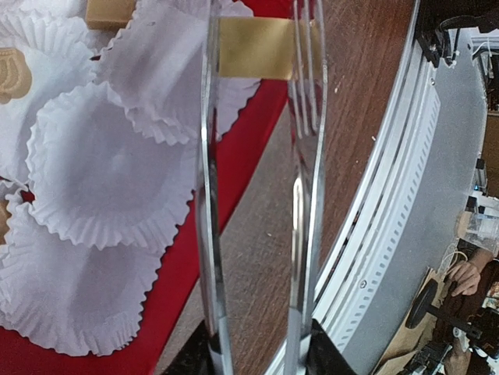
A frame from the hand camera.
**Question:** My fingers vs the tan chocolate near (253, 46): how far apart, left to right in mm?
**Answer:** left by 2

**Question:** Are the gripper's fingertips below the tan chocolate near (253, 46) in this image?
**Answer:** yes

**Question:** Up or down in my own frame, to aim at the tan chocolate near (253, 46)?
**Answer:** up

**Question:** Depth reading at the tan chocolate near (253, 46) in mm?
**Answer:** 74

